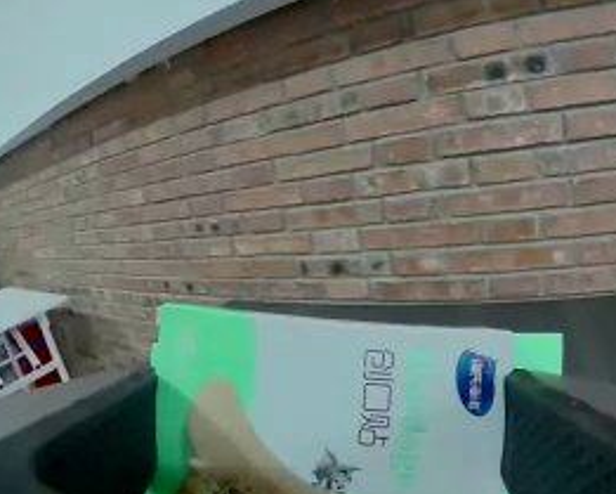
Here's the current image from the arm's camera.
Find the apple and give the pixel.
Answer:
I can't spot any apple.
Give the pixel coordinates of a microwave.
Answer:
I can't answer that: there isn't a microwave in the photo.
